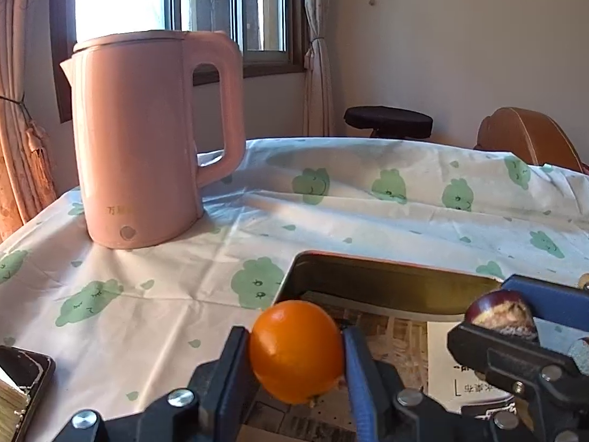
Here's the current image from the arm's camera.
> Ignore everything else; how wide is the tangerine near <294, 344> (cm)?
Maybe 3.3 cm.
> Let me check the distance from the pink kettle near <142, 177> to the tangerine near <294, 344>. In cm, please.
Around 25.3 cm, point to point.
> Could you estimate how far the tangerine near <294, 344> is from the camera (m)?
The camera is 0.106 m from the tangerine near <294, 344>.
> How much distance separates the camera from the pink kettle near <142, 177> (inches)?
11.2 in, roughly.
